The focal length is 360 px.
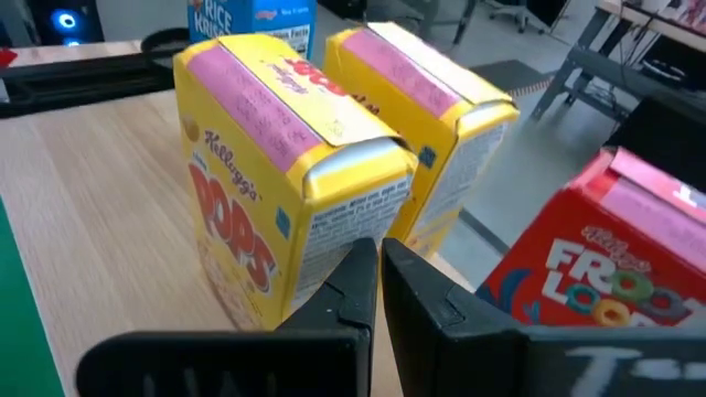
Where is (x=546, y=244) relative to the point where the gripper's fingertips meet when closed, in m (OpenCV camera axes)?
(0.053, -0.003, 0.008)

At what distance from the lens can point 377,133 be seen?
95mm

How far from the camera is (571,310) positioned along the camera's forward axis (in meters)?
0.12

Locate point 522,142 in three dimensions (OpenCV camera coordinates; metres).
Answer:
(1.107, -0.350, 2.342)

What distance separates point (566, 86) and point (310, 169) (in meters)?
3.14

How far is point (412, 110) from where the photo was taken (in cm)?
12.4

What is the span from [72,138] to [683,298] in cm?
32.8

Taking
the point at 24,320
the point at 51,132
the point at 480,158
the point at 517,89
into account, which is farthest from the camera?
the point at 517,89

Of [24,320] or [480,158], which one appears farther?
[24,320]

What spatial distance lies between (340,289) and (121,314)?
154 millimetres

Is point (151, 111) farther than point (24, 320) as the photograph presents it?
Yes

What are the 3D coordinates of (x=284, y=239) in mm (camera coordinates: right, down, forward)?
(-18, 12, 96)

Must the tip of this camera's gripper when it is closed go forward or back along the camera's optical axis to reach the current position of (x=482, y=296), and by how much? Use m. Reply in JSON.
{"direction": "forward", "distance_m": 0.036}

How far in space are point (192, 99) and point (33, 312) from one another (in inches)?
5.66

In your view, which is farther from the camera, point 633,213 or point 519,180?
point 519,180

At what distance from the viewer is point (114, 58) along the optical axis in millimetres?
379

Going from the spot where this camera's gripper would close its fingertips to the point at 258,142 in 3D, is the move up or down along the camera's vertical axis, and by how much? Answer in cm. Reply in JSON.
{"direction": "up", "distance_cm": 3.2}

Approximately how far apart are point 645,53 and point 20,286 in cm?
294.0

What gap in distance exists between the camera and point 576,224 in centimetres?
10.8

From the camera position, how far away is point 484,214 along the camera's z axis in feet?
5.82

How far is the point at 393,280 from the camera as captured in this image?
86 millimetres

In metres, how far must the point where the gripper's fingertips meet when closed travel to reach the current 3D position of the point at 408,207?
0.04

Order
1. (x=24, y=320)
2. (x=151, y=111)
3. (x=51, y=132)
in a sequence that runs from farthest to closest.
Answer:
(x=151, y=111), (x=51, y=132), (x=24, y=320)

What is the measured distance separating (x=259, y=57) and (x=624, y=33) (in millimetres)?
2895

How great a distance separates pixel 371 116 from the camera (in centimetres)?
10.1

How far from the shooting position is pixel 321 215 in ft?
0.29

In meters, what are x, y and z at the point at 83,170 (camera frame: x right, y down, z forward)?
(-0.174, -0.017, 0.229)
